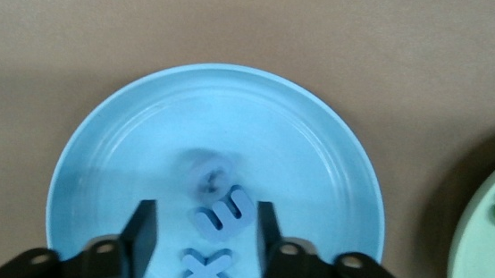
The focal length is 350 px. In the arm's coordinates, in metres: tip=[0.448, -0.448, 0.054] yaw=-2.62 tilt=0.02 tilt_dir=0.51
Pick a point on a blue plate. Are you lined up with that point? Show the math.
Blue plate: at (295, 155)
Spot straight below the gripper: (213, 190)
Offset right in the image ≈ 0.051 m
Offset up in the image ≈ 0.023 m
Image right, in the arm's axes = (cos(yaw), sin(yaw)) = (cos(-2.62), sin(-2.62)) = (-0.867, -0.498)
Image up, in the arm's axes = (-sin(yaw), cos(yaw)) = (0.498, -0.867)
Move = offset right × image right + offset up × image up = 0.051 × (-0.867, -0.498) + 0.023 × (0.498, -0.867) = (-0.033, -0.045) m
Goal = tip + move = (0.448, -0.448) + (-0.033, -0.045) = (0.415, -0.493) m
Length of the move = √((-0.033)² + (-0.045)²) = 0.056 m
Lined up (within 0.02 m)? 0.056 ≥ 0.02, so no
